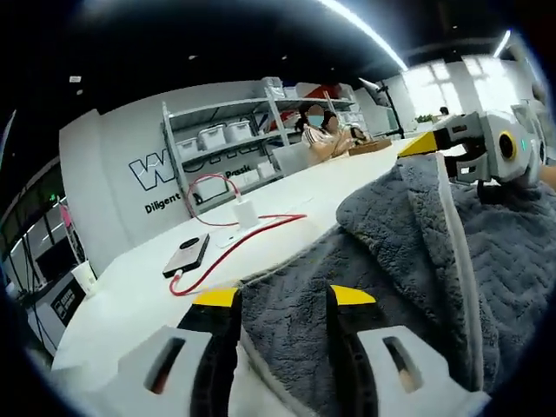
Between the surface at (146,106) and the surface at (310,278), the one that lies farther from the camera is the surface at (146,106).
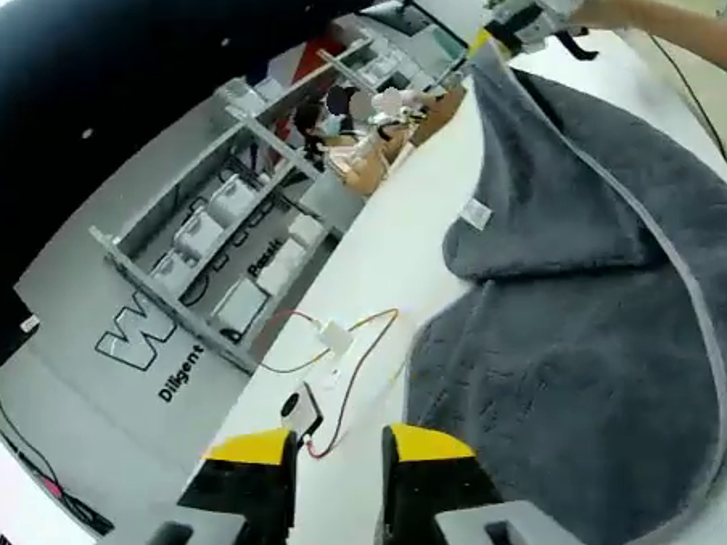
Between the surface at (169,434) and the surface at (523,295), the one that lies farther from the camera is the surface at (169,434).
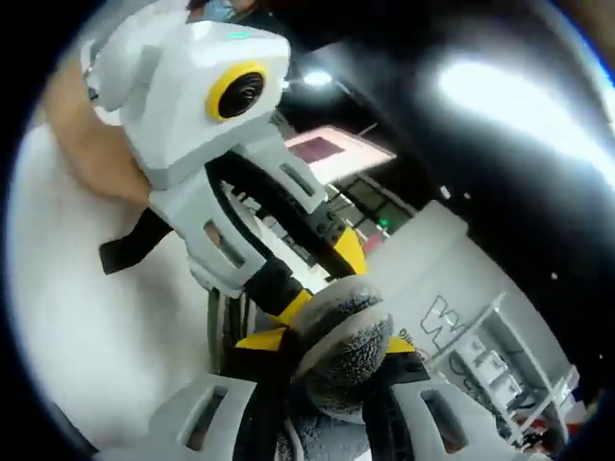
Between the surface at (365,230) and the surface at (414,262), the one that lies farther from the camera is the surface at (365,230).
